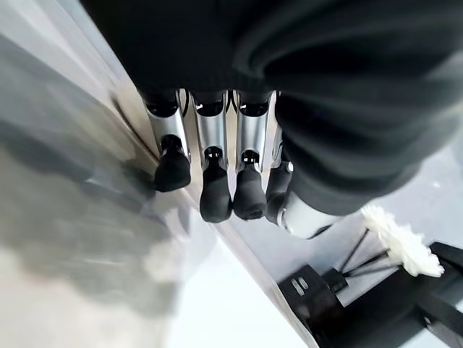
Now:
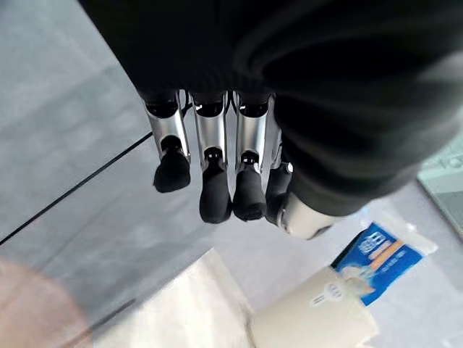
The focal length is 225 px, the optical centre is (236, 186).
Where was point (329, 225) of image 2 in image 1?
on the gripper
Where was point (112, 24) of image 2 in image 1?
on the gripper
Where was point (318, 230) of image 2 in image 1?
on the gripper
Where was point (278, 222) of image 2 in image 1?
on the gripper
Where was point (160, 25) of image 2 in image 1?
on the gripper
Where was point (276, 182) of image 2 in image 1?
on the gripper
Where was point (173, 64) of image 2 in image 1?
on the gripper
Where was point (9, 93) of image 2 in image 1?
out of view
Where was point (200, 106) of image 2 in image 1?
on the gripper
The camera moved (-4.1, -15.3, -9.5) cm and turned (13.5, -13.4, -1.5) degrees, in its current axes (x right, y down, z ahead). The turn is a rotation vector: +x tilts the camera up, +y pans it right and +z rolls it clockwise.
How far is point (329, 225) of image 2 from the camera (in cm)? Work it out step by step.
Same point in image 1: it moves with the camera, so can't triangulate
Depth by eye ≈ 9.7 cm
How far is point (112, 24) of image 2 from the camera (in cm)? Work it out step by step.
Same point in image 1: it moves with the camera, so can't triangulate
Depth by eye ≈ 6.3 cm
